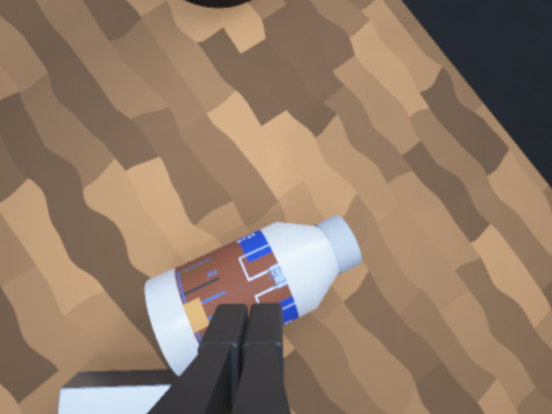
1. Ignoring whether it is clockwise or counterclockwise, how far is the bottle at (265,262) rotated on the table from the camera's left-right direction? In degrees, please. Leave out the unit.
24
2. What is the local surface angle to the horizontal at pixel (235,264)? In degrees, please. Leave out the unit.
38
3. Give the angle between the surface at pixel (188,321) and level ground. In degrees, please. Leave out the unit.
3
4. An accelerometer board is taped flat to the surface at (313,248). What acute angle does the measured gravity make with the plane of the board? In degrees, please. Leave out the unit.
56
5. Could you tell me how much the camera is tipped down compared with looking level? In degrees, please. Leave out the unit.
81
